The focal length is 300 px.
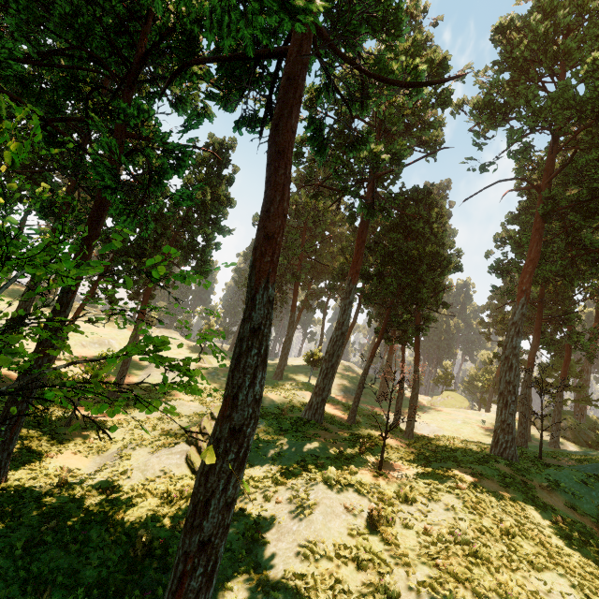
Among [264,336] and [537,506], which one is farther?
[537,506]

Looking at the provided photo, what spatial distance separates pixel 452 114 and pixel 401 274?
16063 mm

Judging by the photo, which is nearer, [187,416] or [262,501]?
[262,501]

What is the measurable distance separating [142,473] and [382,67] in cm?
1945

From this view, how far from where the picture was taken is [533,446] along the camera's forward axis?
31406mm

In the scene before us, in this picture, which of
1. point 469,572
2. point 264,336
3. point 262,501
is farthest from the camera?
point 262,501

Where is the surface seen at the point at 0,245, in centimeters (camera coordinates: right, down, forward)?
(-706, -127, 707)

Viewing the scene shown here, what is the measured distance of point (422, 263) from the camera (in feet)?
83.2

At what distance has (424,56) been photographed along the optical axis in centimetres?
2045

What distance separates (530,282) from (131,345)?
82.9 ft

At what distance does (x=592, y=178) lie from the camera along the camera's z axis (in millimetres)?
20047

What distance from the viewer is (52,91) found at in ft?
51.8

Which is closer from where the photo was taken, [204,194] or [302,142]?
[302,142]

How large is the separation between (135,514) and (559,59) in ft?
121

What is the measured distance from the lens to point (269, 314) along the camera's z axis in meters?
6.79

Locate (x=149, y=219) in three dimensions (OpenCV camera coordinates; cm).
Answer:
(-754, -402, 1504)

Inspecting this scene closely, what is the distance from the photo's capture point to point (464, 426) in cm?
3744

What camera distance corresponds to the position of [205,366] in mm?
45312

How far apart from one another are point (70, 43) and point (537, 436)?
58010 millimetres

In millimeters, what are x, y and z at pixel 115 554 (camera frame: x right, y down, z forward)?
(-5786, 8023, 9422)

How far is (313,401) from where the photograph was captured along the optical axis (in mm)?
21250

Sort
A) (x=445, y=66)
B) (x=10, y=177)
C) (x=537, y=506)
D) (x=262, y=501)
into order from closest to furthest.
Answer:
(x=262, y=501)
(x=537, y=506)
(x=445, y=66)
(x=10, y=177)

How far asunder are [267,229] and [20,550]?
475 inches
